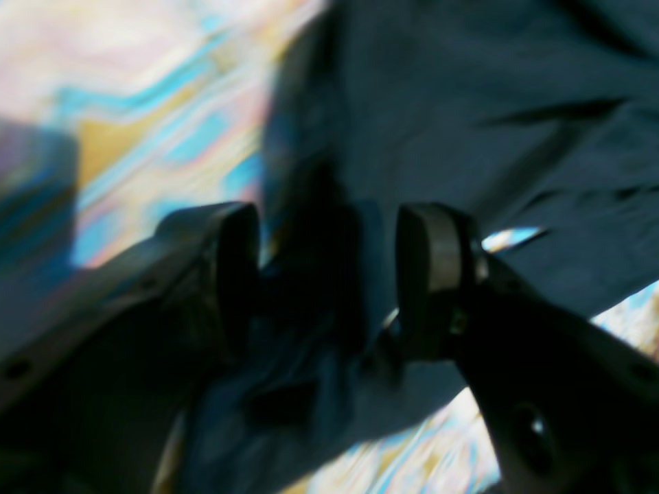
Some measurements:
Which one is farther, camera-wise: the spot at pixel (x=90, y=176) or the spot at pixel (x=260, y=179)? the spot at pixel (x=260, y=179)
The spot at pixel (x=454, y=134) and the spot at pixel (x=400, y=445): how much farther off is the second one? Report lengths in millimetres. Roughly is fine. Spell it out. thirty-eight millimetres
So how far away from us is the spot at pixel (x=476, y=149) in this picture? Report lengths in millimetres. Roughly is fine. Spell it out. one hundred forty-six millimetres
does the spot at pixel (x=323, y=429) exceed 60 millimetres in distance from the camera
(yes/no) yes
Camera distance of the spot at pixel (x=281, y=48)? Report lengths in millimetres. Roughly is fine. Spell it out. one hundred six millimetres
